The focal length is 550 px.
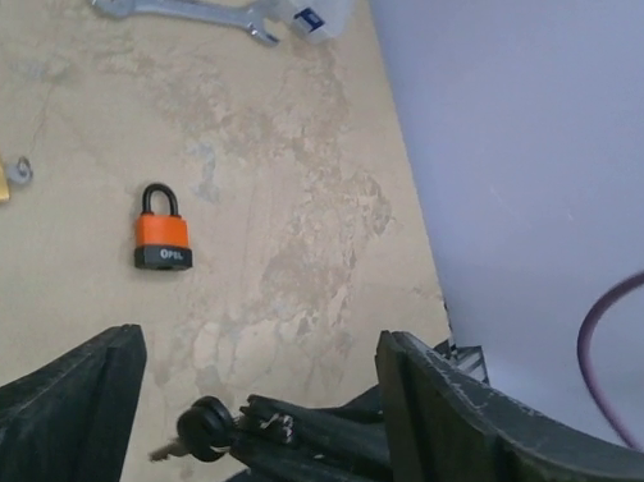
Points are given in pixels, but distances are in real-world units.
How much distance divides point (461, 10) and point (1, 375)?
2.230 ft

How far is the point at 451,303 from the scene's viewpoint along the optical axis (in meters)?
0.814

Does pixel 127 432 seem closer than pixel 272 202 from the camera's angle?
Yes

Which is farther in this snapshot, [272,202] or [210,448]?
[272,202]

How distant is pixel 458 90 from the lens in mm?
758

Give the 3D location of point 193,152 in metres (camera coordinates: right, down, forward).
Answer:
(-0.117, -0.080, 0.496)

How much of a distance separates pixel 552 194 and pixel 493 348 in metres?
0.228

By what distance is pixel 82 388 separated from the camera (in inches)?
3.97

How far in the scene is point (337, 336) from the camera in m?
0.598

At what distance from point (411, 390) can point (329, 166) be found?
53.7 cm

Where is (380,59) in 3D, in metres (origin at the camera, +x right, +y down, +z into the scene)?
(0.080, -0.249, 0.764)

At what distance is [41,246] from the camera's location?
1.249ft

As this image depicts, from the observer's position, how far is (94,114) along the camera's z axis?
428mm

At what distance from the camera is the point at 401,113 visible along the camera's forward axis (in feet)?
2.676

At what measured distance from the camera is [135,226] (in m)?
0.438

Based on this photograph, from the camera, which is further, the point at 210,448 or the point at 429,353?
the point at 210,448

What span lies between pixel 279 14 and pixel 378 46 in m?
0.203

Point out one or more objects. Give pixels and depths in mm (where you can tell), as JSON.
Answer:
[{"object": "small black-headed key", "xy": [196, 430]}, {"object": "orange-and-black padlock", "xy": [161, 242], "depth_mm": 431}]
